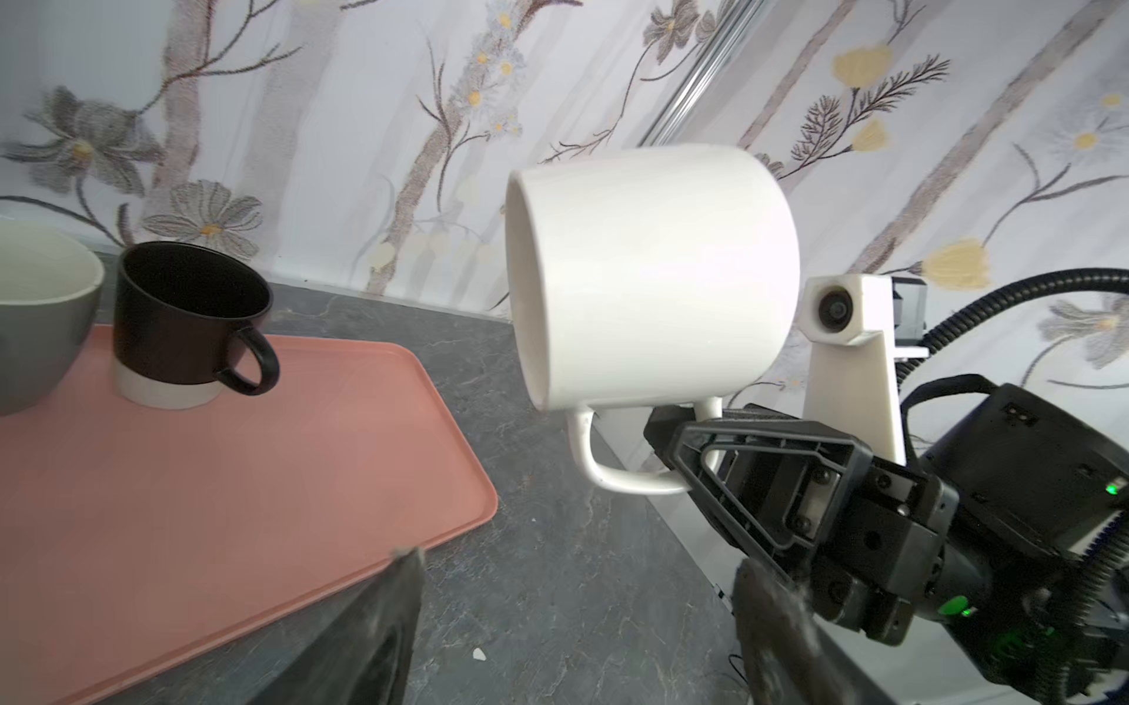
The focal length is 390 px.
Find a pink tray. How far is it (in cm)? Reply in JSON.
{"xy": [182, 524], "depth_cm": 27.4}
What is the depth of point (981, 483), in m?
0.19
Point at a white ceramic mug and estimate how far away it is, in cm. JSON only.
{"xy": [652, 251], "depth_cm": 11.8}
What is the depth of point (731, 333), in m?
0.13
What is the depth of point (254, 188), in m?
0.47
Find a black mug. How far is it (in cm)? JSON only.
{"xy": [194, 299], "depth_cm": 33.5}
